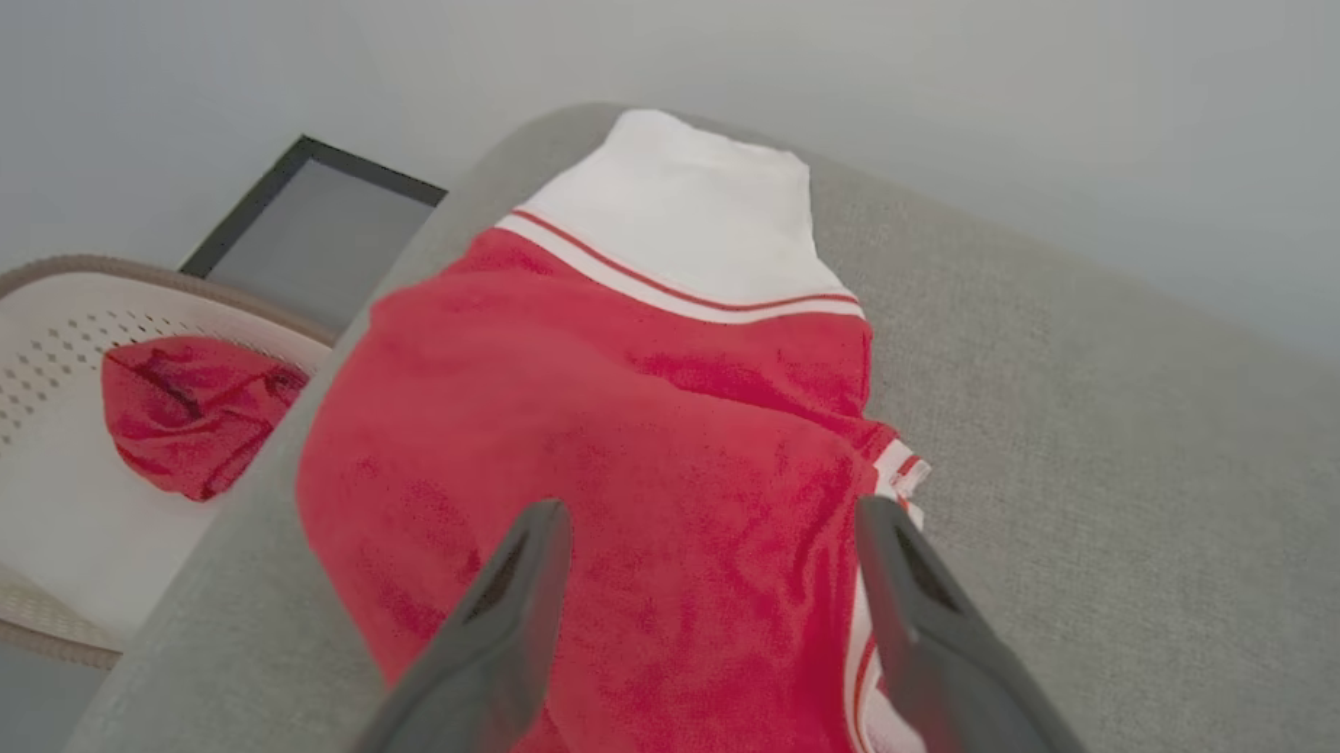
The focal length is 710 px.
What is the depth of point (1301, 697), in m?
0.255
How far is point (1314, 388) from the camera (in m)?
0.340
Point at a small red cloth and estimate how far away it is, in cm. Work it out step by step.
Pixel: (190, 406)
Opposite edges: (134, 471), (226, 339)
Apparent span = √((226 - 134)² + (471 - 339)²) = 161 px
Physical span ≈ 10.8 cm
Distance from the camera = focal length × physical span / apparent span = 710 × 10.8 / 161 = 47.6 cm
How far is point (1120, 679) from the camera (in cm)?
25.0
